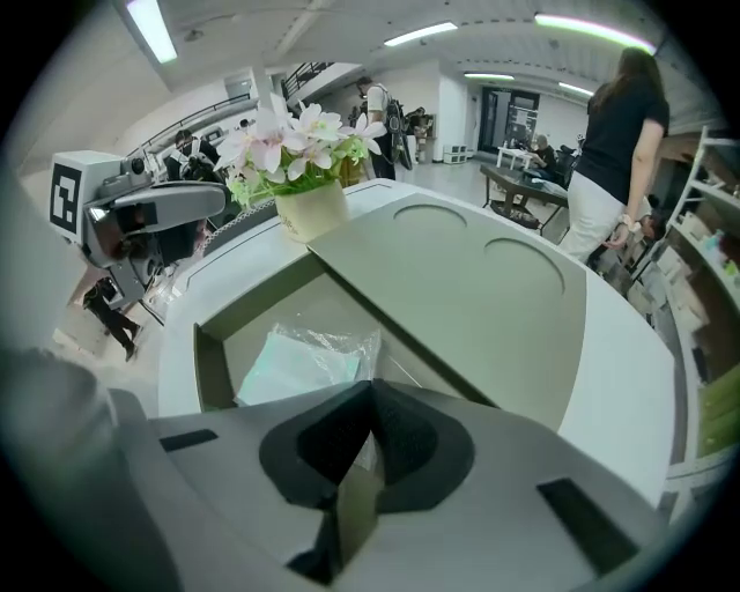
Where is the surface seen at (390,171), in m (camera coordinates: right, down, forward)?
(0.234, -1.473, 1.811)

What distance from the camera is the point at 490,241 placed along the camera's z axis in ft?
0.478

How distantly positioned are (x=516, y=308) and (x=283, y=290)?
0.683ft

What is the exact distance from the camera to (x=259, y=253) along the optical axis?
26.6 cm

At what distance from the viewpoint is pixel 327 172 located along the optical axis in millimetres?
201

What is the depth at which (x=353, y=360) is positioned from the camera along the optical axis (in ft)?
0.444

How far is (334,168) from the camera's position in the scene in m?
0.200

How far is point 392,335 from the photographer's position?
0.469 ft

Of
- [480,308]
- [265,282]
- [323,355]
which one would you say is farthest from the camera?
[265,282]

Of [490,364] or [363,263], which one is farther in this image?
[363,263]

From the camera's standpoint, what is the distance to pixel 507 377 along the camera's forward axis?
0.074m

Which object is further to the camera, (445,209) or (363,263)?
(445,209)

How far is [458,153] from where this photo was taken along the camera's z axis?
141.84 inches

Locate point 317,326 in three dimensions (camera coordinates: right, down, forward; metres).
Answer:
(-0.049, 0.028, 0.157)

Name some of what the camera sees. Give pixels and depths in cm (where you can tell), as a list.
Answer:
- package (303, 359): 13.6 cm
- container wall (208, 365)

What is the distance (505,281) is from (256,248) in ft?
1.191

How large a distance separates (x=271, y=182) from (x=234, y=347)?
0.192 meters

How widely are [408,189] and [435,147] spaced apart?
16.205 feet
